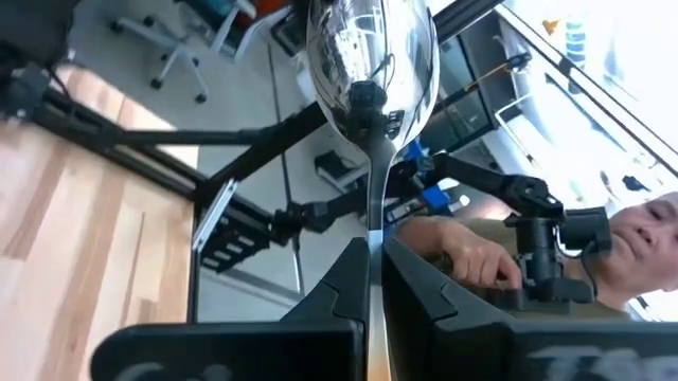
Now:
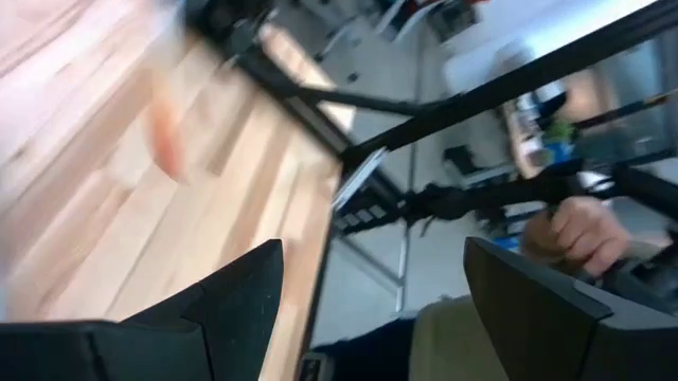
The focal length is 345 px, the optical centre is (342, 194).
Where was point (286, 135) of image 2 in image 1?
[117, 188]
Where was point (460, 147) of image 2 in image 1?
[329, 153]
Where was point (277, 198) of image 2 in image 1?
[117, 261]
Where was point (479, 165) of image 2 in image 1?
[349, 166]
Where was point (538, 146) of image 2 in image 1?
hidden
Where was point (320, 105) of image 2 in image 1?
[153, 148]
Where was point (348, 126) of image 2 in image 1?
[191, 164]
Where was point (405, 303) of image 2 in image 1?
hidden
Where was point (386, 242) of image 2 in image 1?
[274, 262]
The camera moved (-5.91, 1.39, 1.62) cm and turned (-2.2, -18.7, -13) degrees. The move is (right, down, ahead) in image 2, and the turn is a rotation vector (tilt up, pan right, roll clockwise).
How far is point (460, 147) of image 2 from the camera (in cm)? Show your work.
In image 1: (329, 153)
Lens distortion: small
Corrected for the turn = (329, 153) rotated by (2.2, 18.7, 13) degrees = (456, 149)
Parallax in x = 456 - 460 = -4 px, too small to triangulate
Depth ~ 370.6 cm
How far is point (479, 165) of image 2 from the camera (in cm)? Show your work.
In image 1: (349, 166)
Lens distortion: small
Corrected for the turn = (349, 166) rotated by (2.2, 18.7, 13) degrees = (474, 166)
Parallax in x = 474 - 479 = -5 px, too small to triangulate
Depth ~ 380.6 cm
